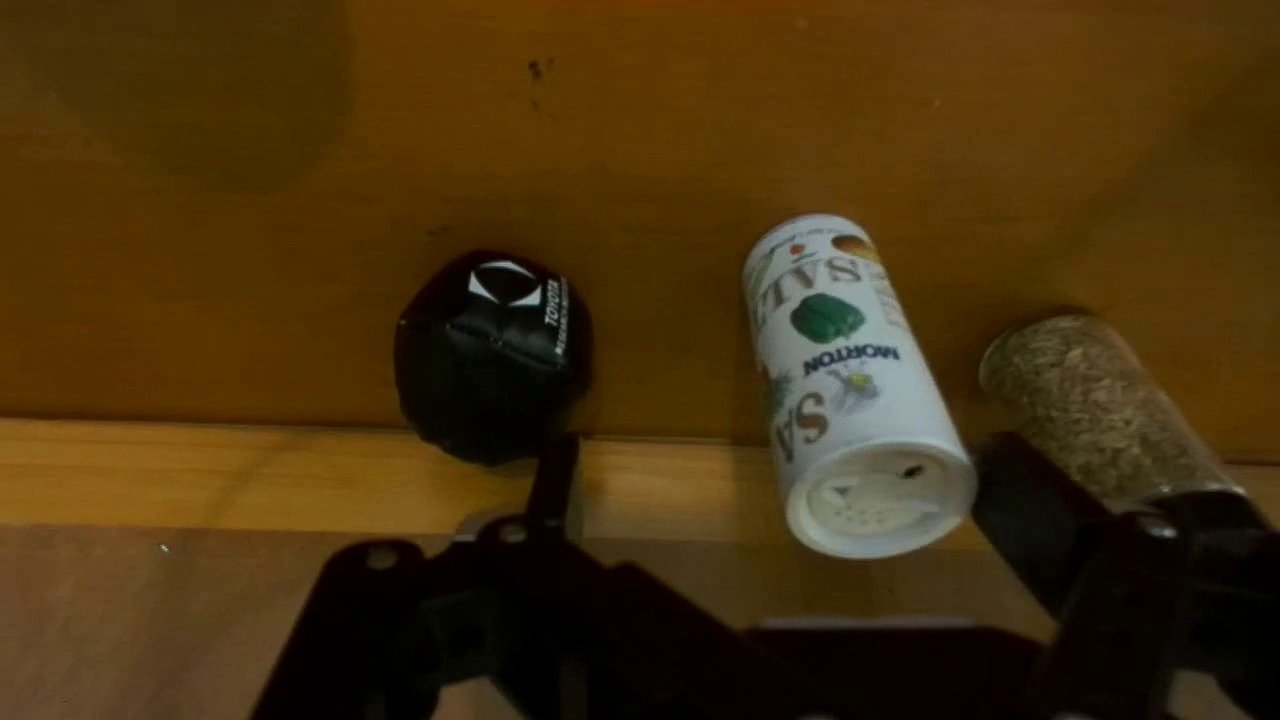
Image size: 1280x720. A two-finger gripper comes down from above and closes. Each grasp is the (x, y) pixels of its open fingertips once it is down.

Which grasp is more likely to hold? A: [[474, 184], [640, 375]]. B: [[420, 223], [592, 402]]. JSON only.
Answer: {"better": "B", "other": "slips"}

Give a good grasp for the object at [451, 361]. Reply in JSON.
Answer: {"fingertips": [[366, 306], [622, 369]]}

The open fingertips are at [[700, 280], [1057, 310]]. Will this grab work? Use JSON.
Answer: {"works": false, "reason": "slips"}

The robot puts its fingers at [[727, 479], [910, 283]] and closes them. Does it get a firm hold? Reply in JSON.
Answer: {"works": true}

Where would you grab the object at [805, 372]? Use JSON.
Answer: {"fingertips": [[722, 438], [981, 362]]}

